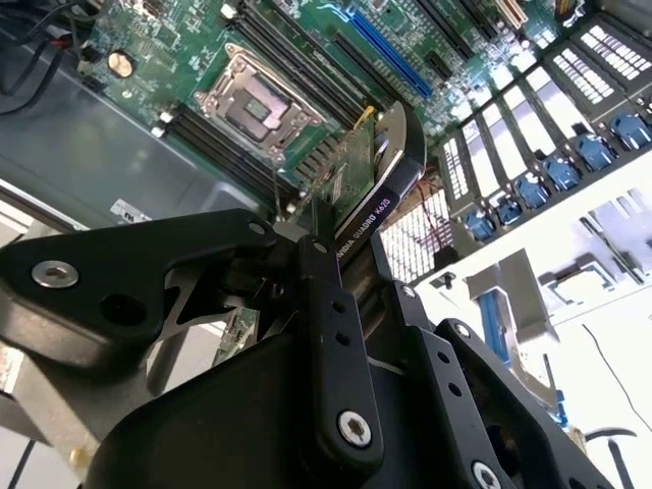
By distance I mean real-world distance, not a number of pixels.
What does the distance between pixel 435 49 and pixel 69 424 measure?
0.34 meters

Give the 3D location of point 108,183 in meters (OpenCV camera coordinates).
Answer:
(-0.178, -0.049, 0.329)

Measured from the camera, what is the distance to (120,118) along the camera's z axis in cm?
37.5

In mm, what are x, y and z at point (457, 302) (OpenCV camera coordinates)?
(182, 80, 551)

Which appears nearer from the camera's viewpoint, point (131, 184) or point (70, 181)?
point (70, 181)

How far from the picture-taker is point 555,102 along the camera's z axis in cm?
27.6

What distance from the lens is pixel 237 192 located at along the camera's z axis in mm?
433

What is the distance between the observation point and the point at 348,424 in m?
0.06

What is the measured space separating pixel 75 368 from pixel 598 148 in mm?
273

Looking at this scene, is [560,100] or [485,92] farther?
[485,92]

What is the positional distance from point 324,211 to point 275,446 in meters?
0.09

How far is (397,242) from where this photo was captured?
0.36m

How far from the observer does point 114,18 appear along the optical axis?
1.078 feet

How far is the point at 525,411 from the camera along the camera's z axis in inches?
3.47

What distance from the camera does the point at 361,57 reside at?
1.074ft

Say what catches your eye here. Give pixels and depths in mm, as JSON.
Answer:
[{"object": "gpu", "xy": [383, 168], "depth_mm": 128}]

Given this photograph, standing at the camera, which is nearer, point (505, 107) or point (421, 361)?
point (421, 361)

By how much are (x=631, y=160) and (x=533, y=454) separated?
198 mm
